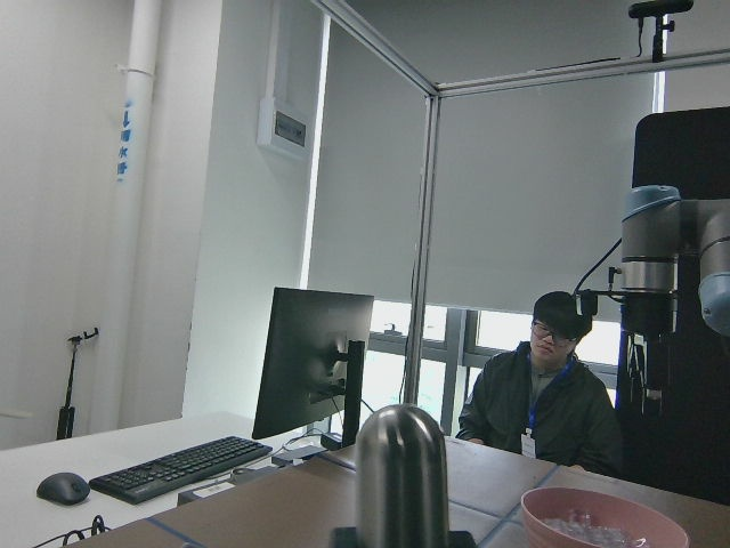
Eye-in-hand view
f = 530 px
the spot at [238, 154] distance to camera - 9ft
the spot at [160, 353]/the person at [548, 400] farther from lens - the spot at [160, 353]
the spot at [520, 403] depth value - 6ft
depth to the spot at [113, 368] - 8ft
the spot at [183, 147] depth from viewpoint - 8ft
the spot at [351, 29] depth from viewpoint - 4ft
